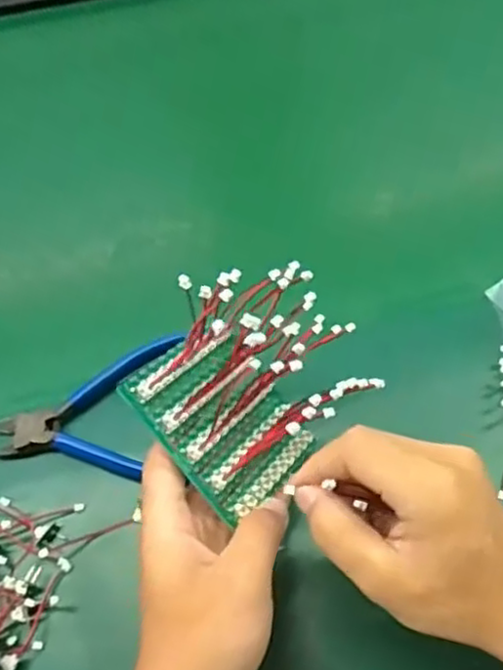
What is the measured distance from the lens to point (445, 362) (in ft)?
1.365

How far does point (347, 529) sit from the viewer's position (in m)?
0.274

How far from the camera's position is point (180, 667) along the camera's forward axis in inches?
10.33

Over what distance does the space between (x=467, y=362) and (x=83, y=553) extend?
0.251m

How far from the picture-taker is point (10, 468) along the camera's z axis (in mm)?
401

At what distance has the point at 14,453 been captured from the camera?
0.396 meters

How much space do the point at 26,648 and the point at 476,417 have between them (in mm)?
277

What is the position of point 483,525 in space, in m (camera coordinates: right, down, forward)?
(0.091, 0.075, 0.253)

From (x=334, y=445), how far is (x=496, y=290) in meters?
0.178

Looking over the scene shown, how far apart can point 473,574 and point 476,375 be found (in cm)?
17.6

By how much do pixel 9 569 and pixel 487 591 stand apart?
0.828ft

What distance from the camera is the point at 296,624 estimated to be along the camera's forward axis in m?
0.340

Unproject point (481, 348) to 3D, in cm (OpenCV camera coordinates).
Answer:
(14.2, 0.9, 41.2)

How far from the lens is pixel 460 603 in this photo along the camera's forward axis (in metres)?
0.254

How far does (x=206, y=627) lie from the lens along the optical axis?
0.866 ft

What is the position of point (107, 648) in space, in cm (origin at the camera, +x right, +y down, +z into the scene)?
(-7.6, 16.5, 34.9)

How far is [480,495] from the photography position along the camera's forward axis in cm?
25.6

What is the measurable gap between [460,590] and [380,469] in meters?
0.058
